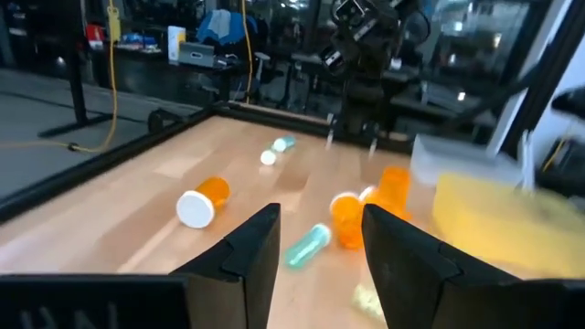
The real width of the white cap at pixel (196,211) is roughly 4.7cm.
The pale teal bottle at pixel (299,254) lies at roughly 32.3cm from the camera.
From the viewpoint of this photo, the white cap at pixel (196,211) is 35.2cm away.
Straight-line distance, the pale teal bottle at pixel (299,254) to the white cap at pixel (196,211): 13.3cm.
